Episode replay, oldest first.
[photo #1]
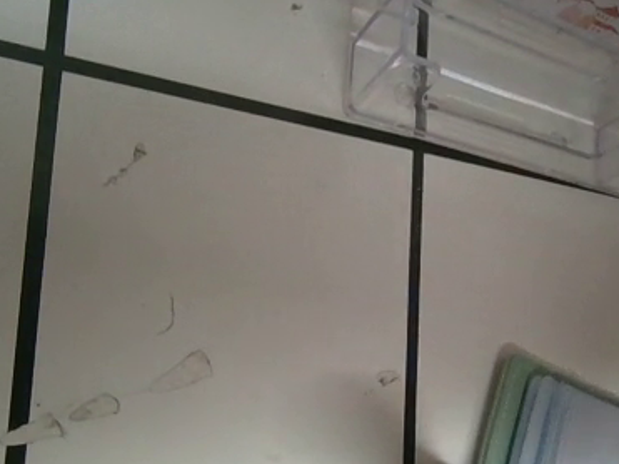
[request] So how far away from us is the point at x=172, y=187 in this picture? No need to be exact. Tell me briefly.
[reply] About 170 millimeters.
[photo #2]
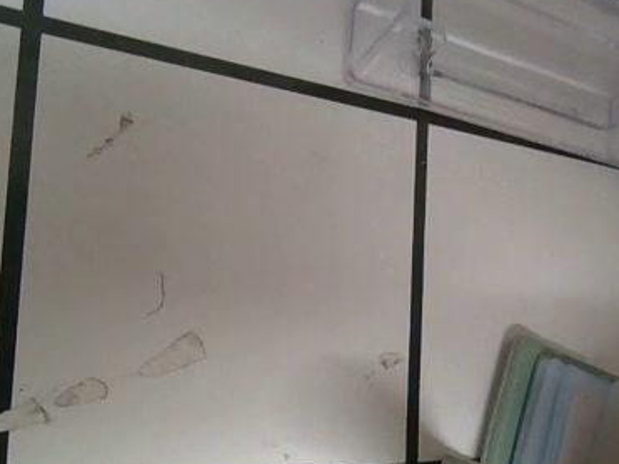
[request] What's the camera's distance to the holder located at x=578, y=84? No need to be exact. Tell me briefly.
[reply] The holder located at x=578, y=84 sits about 217 millimeters away.
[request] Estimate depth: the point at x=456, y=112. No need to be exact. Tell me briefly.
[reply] About 195 millimeters from the camera.
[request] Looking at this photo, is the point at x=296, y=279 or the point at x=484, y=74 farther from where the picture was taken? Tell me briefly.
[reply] The point at x=484, y=74 sits farther back.
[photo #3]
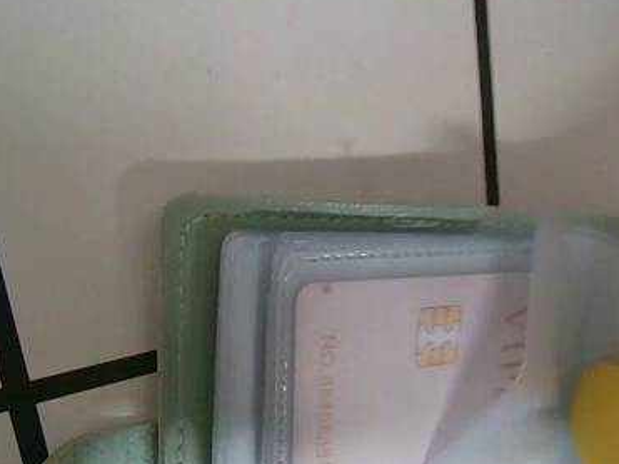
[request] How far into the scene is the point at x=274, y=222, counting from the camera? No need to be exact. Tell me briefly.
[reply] It's 119 millimeters away.
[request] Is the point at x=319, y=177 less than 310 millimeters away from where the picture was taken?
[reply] Yes.
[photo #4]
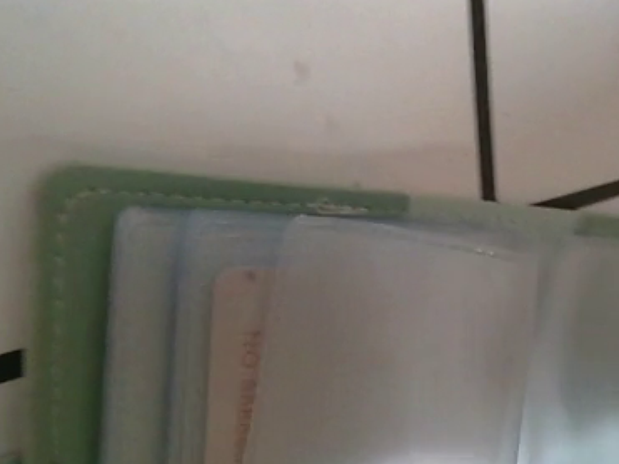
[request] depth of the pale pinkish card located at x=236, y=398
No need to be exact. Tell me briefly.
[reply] It's roughly 104 millimeters from the lens.
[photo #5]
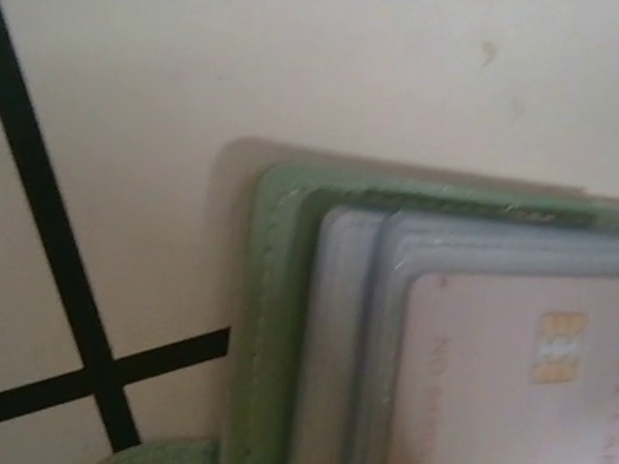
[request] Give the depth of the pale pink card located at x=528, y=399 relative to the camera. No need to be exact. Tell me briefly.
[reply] Close to 98 millimeters.
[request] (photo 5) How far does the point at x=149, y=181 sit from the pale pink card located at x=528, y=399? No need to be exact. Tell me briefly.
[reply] It comes to 64 millimeters.
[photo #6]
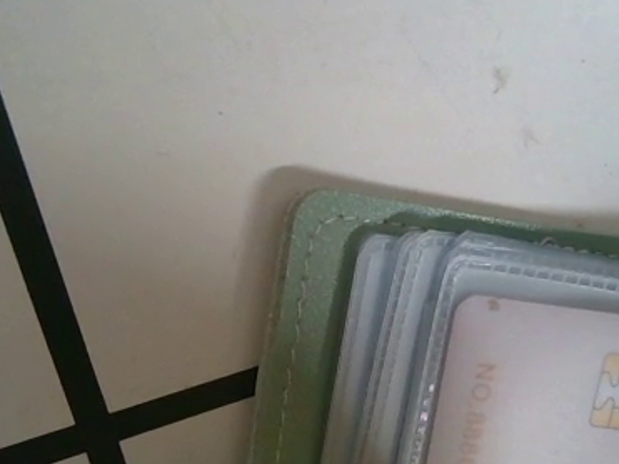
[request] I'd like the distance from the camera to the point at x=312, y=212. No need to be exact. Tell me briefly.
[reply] That's 87 millimeters.
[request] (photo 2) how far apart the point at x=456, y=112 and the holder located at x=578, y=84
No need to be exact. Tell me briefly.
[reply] Roughly 53 millimeters in a straight line.
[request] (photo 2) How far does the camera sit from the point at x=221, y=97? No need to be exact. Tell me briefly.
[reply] 169 millimeters or so.
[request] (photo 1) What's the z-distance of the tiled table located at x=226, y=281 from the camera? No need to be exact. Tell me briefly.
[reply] That's 171 millimeters.
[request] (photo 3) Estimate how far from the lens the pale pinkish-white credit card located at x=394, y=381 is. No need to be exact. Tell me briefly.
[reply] The depth is 126 millimeters.
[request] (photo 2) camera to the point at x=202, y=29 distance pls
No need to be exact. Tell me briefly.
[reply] Maybe 169 millimeters.
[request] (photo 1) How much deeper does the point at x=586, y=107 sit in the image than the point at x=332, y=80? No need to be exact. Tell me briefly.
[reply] Estimated 38 millimeters.
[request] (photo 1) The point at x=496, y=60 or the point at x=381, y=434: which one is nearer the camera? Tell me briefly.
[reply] That's the point at x=381, y=434.
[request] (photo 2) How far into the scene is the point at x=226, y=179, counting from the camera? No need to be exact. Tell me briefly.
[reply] Looks like 166 millimeters.
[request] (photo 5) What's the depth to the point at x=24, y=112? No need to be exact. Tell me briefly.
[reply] It's about 84 millimeters away.
